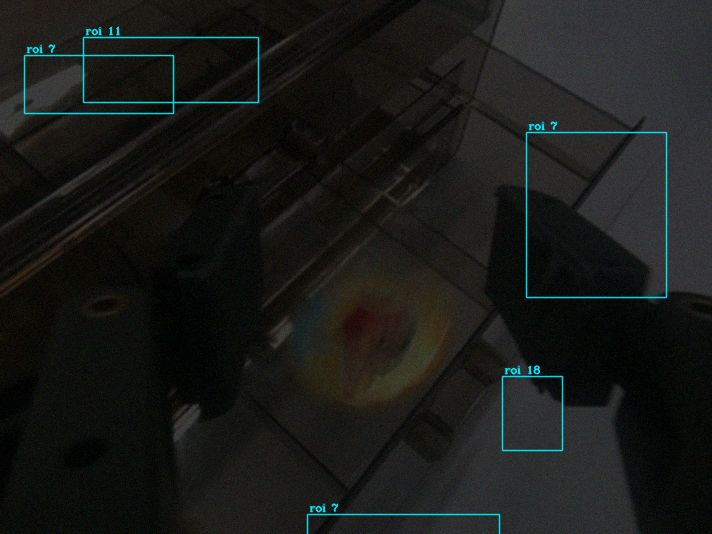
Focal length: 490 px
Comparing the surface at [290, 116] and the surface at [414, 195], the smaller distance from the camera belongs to the surface at [290, 116].
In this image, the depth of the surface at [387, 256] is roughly 20.6 cm.
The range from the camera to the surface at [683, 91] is 26.9 cm.
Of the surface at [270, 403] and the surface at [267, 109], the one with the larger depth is the surface at [270, 403].
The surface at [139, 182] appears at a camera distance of 8.9 cm.
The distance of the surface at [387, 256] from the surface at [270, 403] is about 7.6 cm.
